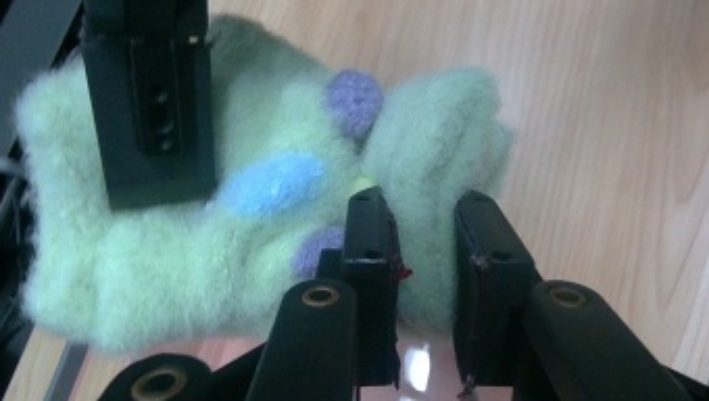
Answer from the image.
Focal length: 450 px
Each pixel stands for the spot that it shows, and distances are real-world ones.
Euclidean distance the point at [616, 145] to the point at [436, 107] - 17 centimetres.
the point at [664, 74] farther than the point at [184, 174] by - 14 centimetres.
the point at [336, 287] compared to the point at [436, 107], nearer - The point at [336, 287].
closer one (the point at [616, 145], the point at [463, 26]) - The point at [616, 145].
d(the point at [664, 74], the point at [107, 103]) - 26 centimetres.
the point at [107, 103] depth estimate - 8 centimetres.
